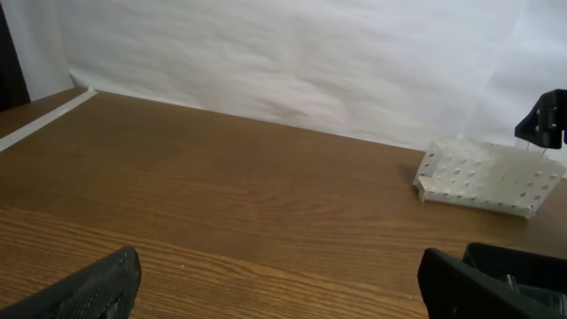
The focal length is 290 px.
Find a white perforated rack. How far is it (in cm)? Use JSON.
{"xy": [500, 178], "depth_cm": 42.3}
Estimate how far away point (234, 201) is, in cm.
39.1
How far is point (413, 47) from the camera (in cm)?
52.4
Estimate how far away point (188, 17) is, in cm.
55.3
